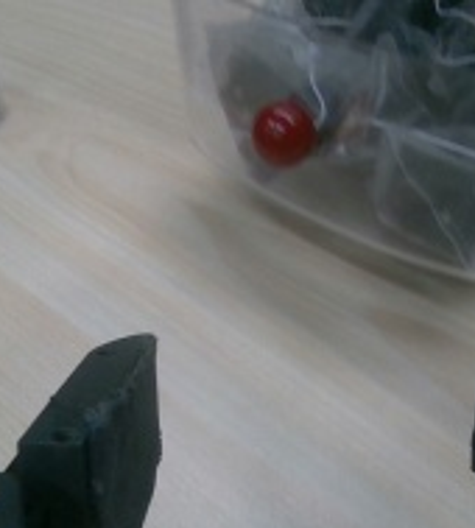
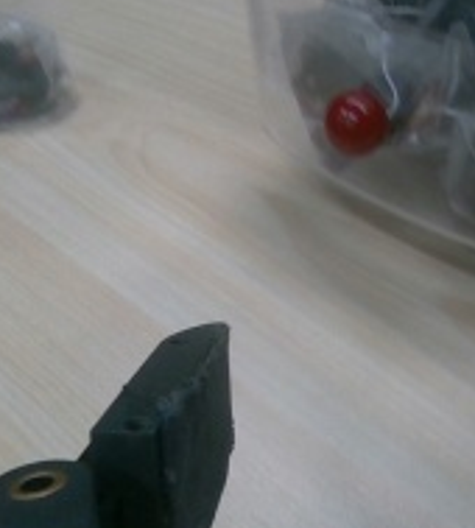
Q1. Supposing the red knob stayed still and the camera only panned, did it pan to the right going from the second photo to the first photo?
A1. yes

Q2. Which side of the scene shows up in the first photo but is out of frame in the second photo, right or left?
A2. right

